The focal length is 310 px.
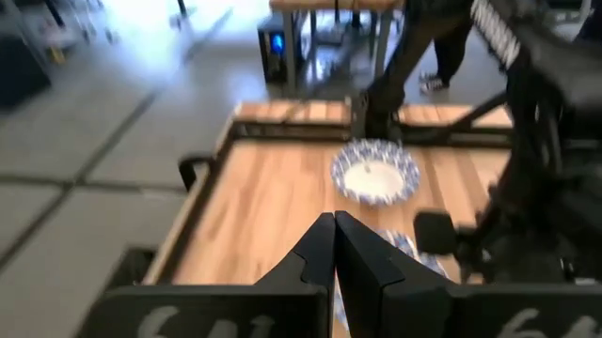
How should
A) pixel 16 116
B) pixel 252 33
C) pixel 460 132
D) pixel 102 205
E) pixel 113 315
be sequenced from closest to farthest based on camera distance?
pixel 113 315, pixel 460 132, pixel 102 205, pixel 16 116, pixel 252 33

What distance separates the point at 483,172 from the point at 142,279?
0.885 meters

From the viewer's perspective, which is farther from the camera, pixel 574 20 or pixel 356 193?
pixel 574 20

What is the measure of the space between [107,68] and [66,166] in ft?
5.301

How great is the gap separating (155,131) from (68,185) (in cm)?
67.1

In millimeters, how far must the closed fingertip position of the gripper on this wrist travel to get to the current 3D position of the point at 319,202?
526

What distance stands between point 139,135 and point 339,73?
1.680m

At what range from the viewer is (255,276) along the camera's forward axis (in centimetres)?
52.0

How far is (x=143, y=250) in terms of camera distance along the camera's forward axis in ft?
2.854

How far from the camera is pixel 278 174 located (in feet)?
2.296

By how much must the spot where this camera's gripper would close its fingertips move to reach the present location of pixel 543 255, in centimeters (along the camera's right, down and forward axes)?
(20.8, 5.7, 16.5)

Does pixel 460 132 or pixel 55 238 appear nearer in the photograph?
pixel 460 132

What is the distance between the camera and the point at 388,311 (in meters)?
0.056

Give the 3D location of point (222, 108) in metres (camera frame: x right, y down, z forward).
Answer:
(-0.671, -0.526, 2.501)

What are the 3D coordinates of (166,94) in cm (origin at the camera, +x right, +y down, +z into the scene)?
(-123.5, -70.3, 272.9)

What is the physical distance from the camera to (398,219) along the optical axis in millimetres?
593

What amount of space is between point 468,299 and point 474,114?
2.423 ft

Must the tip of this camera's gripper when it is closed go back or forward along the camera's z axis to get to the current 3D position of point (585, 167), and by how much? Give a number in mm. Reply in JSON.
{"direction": "forward", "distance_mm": 121}

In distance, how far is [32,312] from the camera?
1339 millimetres

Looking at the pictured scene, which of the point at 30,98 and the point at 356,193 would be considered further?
the point at 30,98

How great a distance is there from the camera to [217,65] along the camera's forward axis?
3.089 meters

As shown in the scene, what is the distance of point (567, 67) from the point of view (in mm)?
233

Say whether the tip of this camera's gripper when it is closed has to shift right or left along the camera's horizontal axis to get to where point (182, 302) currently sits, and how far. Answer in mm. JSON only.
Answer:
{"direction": "left", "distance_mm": 24}

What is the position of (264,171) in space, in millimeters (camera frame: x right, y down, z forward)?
(-91, -2, 707)

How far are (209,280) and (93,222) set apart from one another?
157.6 centimetres

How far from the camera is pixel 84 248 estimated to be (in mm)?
1576

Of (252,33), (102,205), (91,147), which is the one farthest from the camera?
(252,33)
